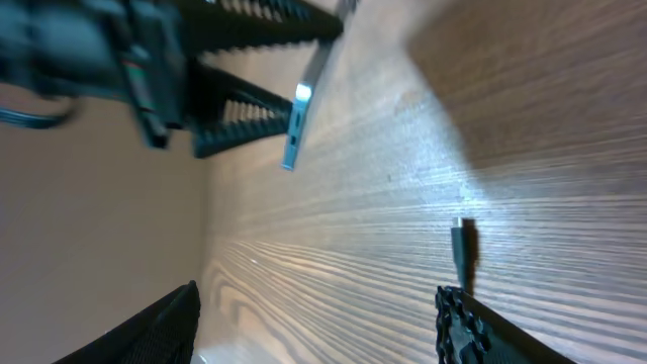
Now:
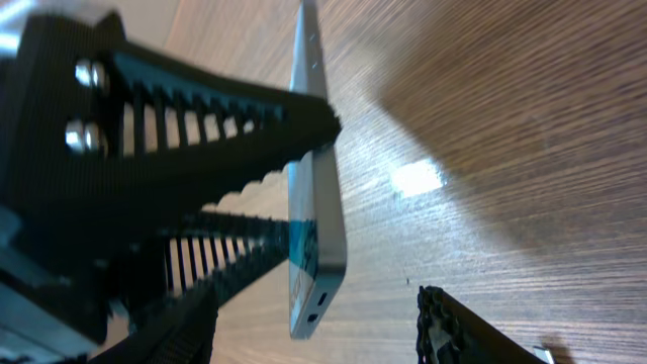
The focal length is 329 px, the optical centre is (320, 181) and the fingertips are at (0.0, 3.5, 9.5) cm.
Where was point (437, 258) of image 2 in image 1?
[411, 159]
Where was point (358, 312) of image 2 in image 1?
[350, 205]
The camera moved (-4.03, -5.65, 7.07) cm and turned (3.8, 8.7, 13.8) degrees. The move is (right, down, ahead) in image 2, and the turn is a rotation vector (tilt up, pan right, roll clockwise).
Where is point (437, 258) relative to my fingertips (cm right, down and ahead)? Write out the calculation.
In image 1: (411, 159)
Lens distortion: small
Without the rotation = (411, 159) rotated by (-3.8, -8.7, -13.8) degrees = (354, 166)
Shift in y = 166 − 258 = -92 px
Pixels from centre = 166 − 181 = -15 px
Depth = (focal length × move down − pixels from centre × move ahead) / shift = (329 × (-5.65) − (-15) × 7.07) / (-92) = (-1858.85 − (-106.05)) / (-92) = -1752.8 / (-92) = 19.1 cm
Right of the camera = (x − centre x) × depth / focal length = (437 − 320) × 19.1 / 329 = 6.8 cm
Down from the camera = (y − centre y) × depth / focal length = (258 − 181) × 19.1 / 329 = 4.5 cm
Offset = (right, down, depth) − fingertips = (6.8, 4.5, 19.1) − (0.0, 3.5, 9.5) = (6.8, 1.0, 9.6) cm
Between the fingers? no
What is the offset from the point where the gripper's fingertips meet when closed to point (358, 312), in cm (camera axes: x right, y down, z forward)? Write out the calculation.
In image 1: (350, 205)
Lens distortion: small
Without the rotation = (350, 205) rotated by (-3.8, -8.7, -13.8) degrees = (308, 225)
Shift in y = 225 − 312 = -87 px
Pixels from centre = 225 − 181 = 44 px
Depth = (focal length × move down − pixels from centre × move ahead) / shift = (329 × (-5.65) − 44 × 7.07) / (-87) = (-1858.85 − 311.08) / (-87) = -2169.93 / (-87) = 24.9 cm
Right of the camera = (x − centre x) × depth / focal length = (358 − 320) × 24.9 / 329 = 2.9 cm
Down from the camera = (y − centre y) × depth / focal length = (312 − 181) × 24.9 / 329 = 9.9 cm
Offset = (right, down, depth) − fingertips = (2.9, 9.9, 24.9) − (0.0, 3.5, 9.5) = (2.9, 6.4, 15.4) cm
Between the fingers? no
